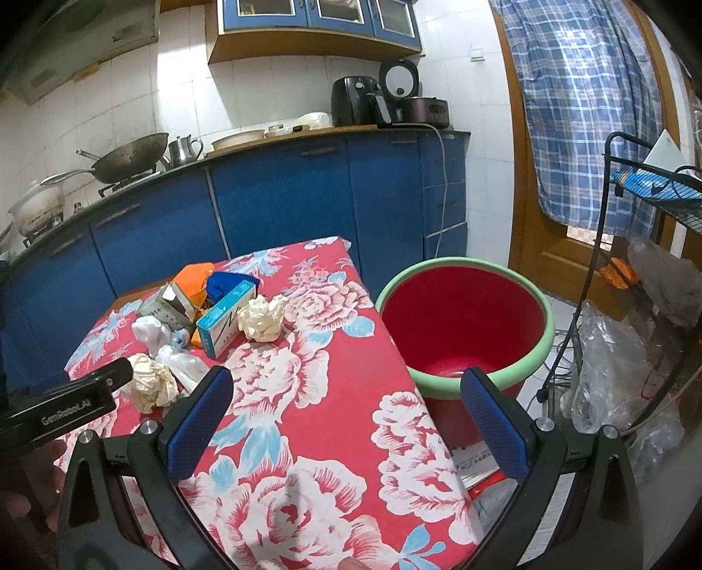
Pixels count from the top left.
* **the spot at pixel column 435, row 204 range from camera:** 1204 millimeters
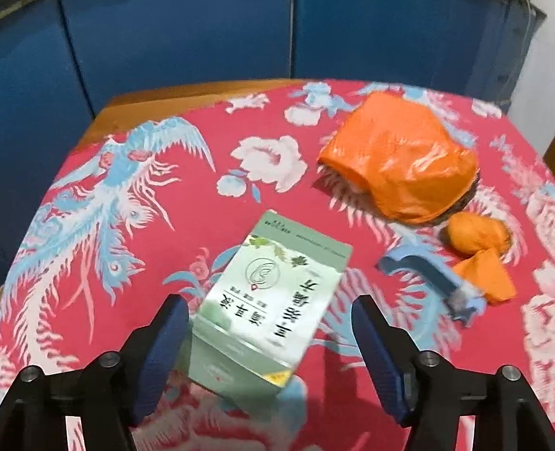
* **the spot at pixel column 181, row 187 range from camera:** 227 millimeters
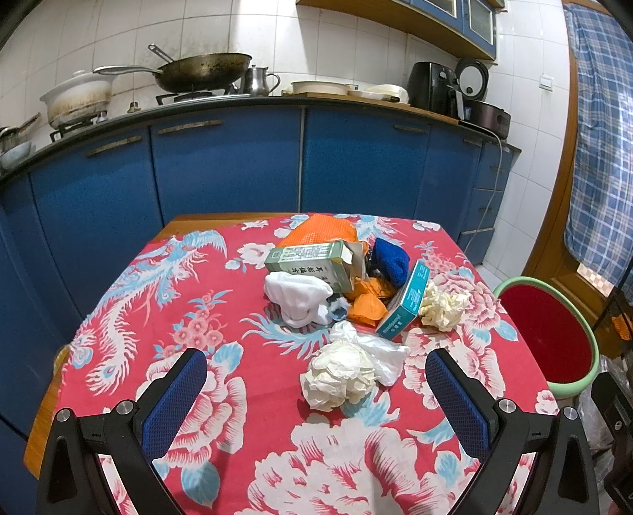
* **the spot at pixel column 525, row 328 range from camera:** 406 millimeters
